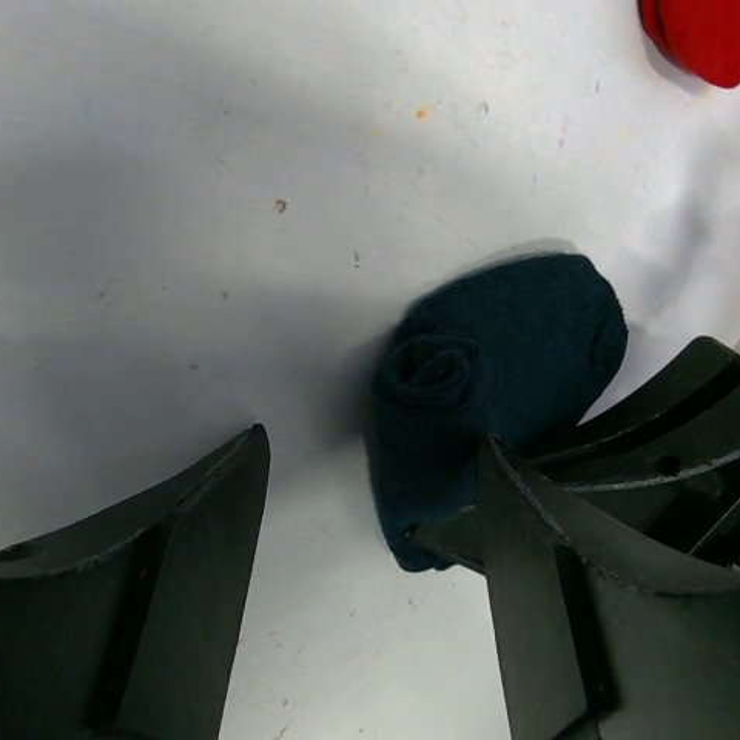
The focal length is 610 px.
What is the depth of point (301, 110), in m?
0.126
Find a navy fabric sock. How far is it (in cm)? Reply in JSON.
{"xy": [507, 353], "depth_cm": 18.9}
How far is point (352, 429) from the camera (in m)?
0.173
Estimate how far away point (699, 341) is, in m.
0.206
